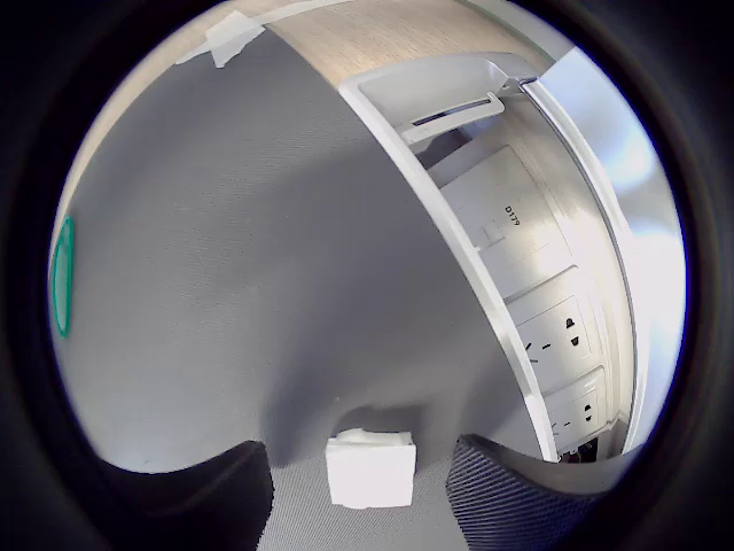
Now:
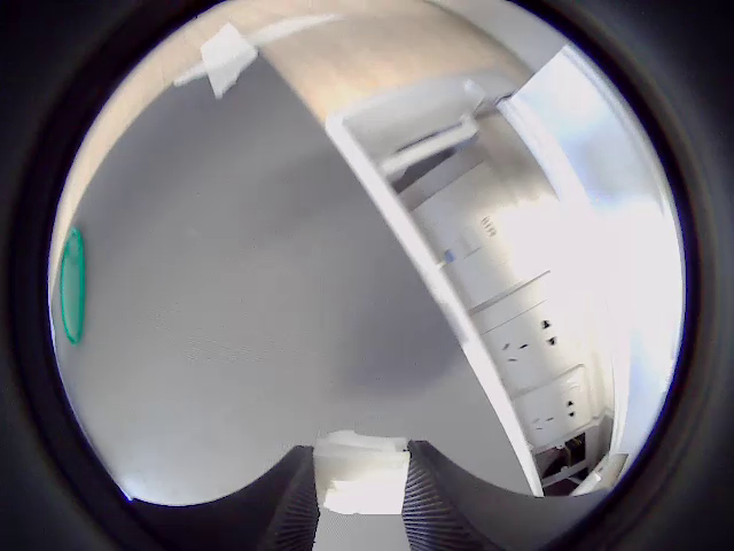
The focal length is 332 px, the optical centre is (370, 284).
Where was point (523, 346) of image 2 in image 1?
[545, 346]
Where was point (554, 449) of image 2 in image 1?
[567, 454]
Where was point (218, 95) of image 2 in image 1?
[220, 66]
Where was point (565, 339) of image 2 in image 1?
[588, 339]
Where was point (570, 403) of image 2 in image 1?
[587, 407]
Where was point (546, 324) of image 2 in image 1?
[570, 322]
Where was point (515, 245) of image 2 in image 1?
[539, 237]
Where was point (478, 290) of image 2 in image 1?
[501, 284]
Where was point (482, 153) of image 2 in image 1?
[505, 138]
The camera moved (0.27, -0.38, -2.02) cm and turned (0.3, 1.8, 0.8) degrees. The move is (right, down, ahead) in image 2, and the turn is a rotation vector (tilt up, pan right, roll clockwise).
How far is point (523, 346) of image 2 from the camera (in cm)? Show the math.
In image 1: (545, 346)
Lens distortion: too large to triangulate
Depth: about 22.3 cm
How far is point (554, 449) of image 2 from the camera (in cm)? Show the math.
In image 1: (567, 454)
Lens distortion: too large to triangulate
Depth: about 23.1 cm
